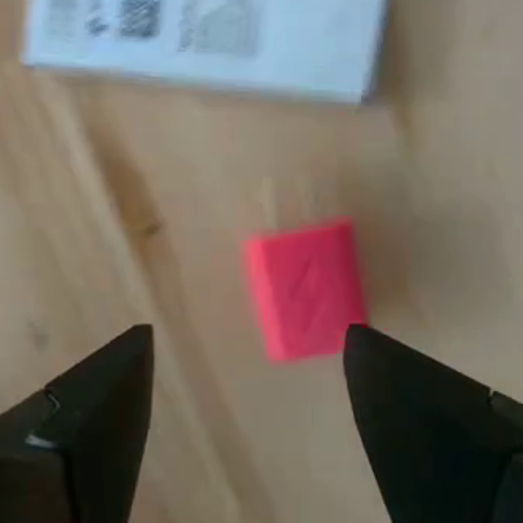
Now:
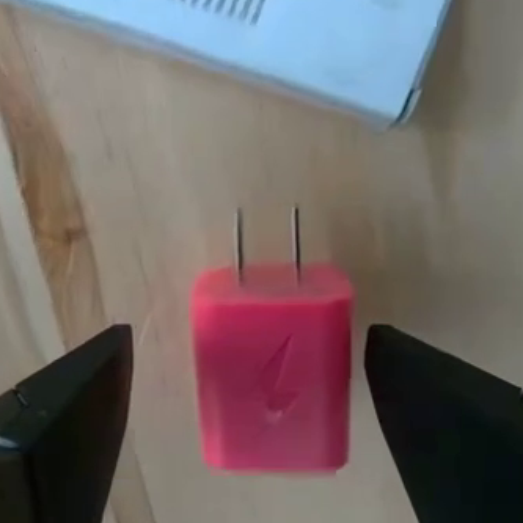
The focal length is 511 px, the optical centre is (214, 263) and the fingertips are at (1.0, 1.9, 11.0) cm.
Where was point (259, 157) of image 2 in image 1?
[276, 147]
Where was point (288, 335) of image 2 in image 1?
[310, 256]
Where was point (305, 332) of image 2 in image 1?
[323, 250]
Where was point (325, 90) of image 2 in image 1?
[309, 87]
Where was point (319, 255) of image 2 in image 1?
[332, 211]
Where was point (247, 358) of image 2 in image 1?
[286, 278]
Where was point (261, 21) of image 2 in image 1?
[256, 52]
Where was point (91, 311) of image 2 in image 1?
[171, 284]
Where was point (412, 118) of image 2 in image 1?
[375, 95]
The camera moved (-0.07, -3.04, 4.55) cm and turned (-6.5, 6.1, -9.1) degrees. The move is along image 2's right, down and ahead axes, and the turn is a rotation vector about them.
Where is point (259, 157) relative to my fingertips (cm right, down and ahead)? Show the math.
Same point in image 1: (276, 147)
Lens distortion: small
With the camera's turn undone = (276, 147) rotated by (6.5, -6.1, 9.1) degrees = (245, 93)
Parallax in y = 93 − 157 = -64 px
Pixels from centre = 93 − 263 = -170 px
Depth = (focal length × move down − pixels from centre × move ahead) ÷ parallax = (511 × (-3.04) − (-170) × 4.55) ÷ (-64) = (-1553.44 − (-773.5)) ÷ (-64) = -779.94 ÷ (-64) = 12.2 cm
Right of the camera = (x − centre x) × depth ÷ focal length = (259 − 214) × 12.2 ÷ 511 = 1.1 cm
Down from the camera = (y − centre y) × depth ÷ focal length = (157 − 263) × 12.2 ÷ 511 = -2.5 cm
Offset = (right, down, depth) − fingertips = (1.1, -2.5, 12.2) − (1.0, 1.9, 11.0) = (0.1, -4.4, 1.2) cm
Between the fingers? no
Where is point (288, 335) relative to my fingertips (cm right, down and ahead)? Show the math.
Same point in image 1: (310, 256)
Lens distortion: small
With the camera's turn undone = (310, 256) rotated by (6.5, -6.1, 9.1) degrees = (260, 209)
Parallax in y = 209 − 335 = -126 px
Pixels from centre = 209 − 263 = -54 px
Depth = (focal length × move down − pixels from centre × move ahead) ÷ parallax = (511 × (-3.04) − (-54) × 4.55) ÷ (-126) = (-1553.44 − (-245.7)) ÷ (-126) = -1307.74 ÷ (-126) = 10.4 cm
Right of the camera = (x − centre x) × depth ÷ focal length = (288 − 214) × 10.4 ÷ 511 = 1.5 cm
Down from the camera = (y − centre y) × depth ÷ focal length = (335 − 263) × 10.4 ÷ 511 = 1.5 cm
Offset = (right, down, depth) − fingertips = (1.5, 1.5, 10.4) − (1.0, 1.9, 11.0) = (0.5, -0.4, -0.6) cm
Between the fingers? yes
